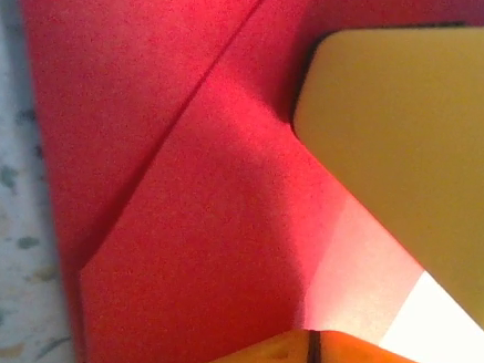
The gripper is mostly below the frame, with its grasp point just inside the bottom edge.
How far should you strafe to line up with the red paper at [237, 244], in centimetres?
Roughly 1.2 cm to the left for the red paper at [237, 244].
